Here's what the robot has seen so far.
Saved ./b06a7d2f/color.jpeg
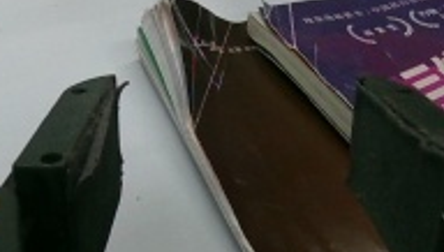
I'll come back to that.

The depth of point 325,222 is 144 mm.
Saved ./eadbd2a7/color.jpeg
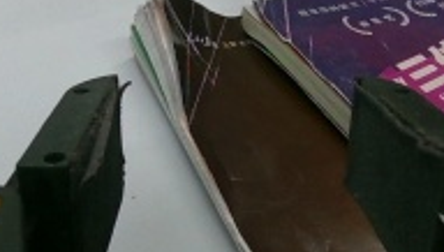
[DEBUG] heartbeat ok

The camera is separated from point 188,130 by 158 mm.
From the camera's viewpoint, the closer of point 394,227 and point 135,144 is point 394,227.
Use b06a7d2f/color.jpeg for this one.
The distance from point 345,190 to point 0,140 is 114 mm.
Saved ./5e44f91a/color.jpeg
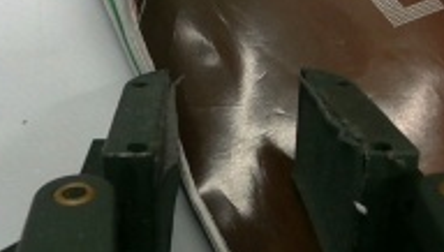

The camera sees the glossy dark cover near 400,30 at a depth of 121 mm.
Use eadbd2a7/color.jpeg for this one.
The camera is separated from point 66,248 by 73 mm.
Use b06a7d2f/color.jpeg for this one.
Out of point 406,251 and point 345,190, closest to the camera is point 406,251.
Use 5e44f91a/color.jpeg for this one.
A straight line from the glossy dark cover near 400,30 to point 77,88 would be 77 mm long.
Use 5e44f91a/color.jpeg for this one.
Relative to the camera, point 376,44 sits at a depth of 117 mm.
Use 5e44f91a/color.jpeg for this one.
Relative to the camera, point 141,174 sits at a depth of 70 mm.
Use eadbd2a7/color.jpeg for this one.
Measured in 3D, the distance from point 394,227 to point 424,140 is 18 mm.
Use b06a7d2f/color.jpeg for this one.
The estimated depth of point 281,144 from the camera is 165 mm.
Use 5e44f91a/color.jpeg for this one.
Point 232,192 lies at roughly 94 mm from the camera.
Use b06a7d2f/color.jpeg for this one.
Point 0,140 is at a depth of 169 mm.
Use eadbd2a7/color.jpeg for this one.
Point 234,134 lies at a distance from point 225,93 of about 20 mm.
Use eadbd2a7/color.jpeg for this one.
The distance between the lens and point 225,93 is 177 mm.
